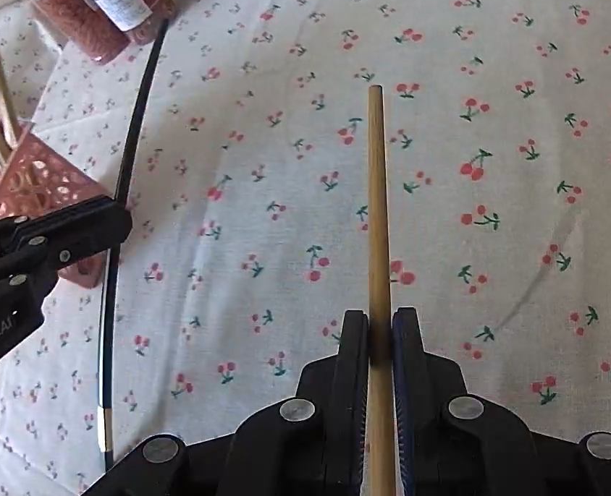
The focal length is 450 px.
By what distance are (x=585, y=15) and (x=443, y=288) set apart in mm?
188

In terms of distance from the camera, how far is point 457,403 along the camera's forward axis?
0.074m

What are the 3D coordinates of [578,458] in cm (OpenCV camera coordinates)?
(4.4, 3.7, 5.8)

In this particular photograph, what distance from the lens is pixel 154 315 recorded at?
0.835 ft

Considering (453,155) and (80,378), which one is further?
(80,378)

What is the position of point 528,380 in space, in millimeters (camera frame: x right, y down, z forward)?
(87, 56, 158)

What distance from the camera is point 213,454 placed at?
0.073 m

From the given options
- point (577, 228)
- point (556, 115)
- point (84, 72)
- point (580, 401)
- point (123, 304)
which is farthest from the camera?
point (84, 72)

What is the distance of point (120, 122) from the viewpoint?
1.127 feet

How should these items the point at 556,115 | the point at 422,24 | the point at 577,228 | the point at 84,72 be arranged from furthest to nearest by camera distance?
the point at 84,72, the point at 422,24, the point at 556,115, the point at 577,228

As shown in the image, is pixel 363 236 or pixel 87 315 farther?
pixel 87 315

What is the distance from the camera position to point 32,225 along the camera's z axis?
0.169 metres

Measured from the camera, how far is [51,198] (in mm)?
246

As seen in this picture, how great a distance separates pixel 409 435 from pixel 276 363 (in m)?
0.145

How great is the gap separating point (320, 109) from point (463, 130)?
88mm

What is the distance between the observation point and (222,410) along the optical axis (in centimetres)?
21.4

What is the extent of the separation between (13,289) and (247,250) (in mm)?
134

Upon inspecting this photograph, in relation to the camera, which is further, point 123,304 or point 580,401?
point 123,304

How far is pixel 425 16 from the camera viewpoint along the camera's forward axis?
0.820ft

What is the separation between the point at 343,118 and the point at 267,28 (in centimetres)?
12.1

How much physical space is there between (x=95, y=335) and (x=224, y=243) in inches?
4.58

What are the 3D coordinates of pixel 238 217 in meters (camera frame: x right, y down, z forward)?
(-0.038, -0.017, 0.253)

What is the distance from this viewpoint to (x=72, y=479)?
0.791 feet
